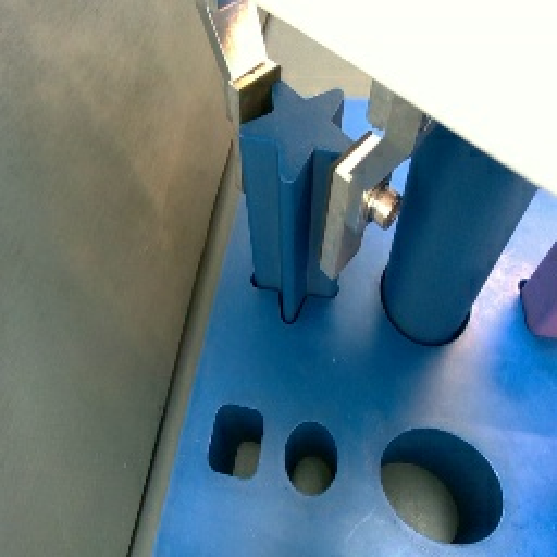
[request] Could you estimate how far point 96,462 is from the camera in inches? Leave out the unit.
[reply] 6.9
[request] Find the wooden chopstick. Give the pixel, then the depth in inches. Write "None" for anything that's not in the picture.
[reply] None
[request] At which pixel can you see a blue board, and how far away, in inches? Write "None" for anything that's not in the picture.
[reply] 229,360, 6.6 inches
[request] Which is nearest the camera out of point 199,497 and point 146,42?
[reply] point 199,497
